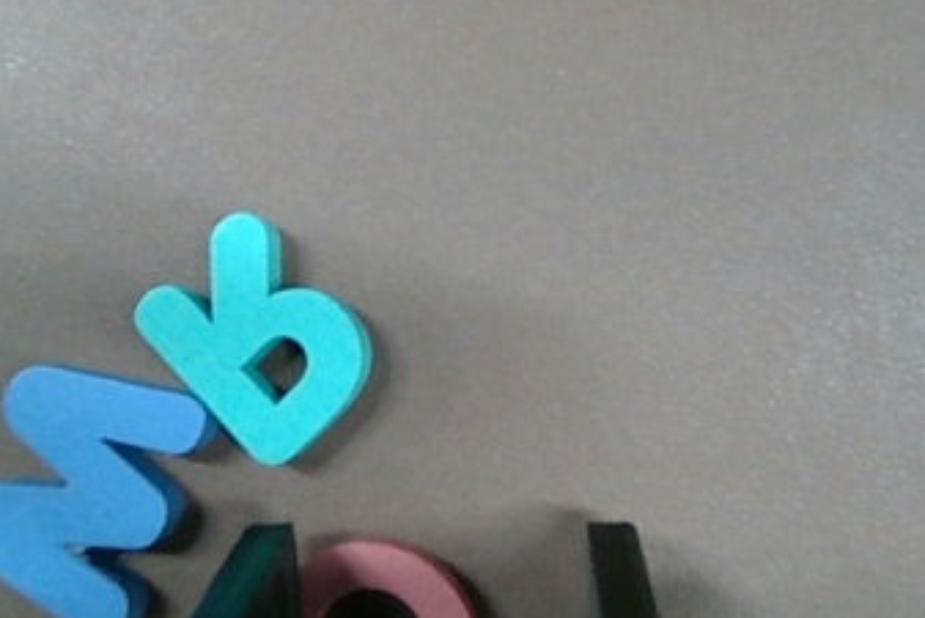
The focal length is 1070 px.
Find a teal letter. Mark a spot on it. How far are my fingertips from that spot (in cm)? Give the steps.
Where the fingertips would meet: at (438, 572), depth ≈ 16.4 cm
Teal letter: at (262, 347), depth ≈ 16.4 cm
Ahead = object depth − fingertip depth = 16.4 − 16.4 = 0.0 cm
Right of the fingertips ≈ -2.7 cm
Down from the fingertips ≈ -3.5 cm
Distance = √(ahead² + right² + down²) = √(0.0² + (-2.7)² + (-3.5)²) = 4.4 cm
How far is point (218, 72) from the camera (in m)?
0.18
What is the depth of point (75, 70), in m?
0.18
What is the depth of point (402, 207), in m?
0.17
